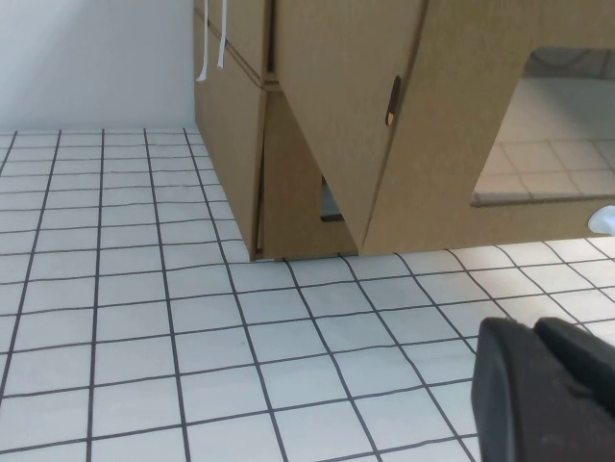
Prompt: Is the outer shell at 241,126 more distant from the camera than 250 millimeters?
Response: Yes.

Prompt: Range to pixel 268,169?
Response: Approximately 411 millimeters.

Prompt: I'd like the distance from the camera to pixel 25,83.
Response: Pixel 25,83 sits about 638 millimeters away.

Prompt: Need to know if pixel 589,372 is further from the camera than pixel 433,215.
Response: No.

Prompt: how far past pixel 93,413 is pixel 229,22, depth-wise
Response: Something like 165 millimeters.

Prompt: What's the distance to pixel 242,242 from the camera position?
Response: Looks like 474 millimeters.

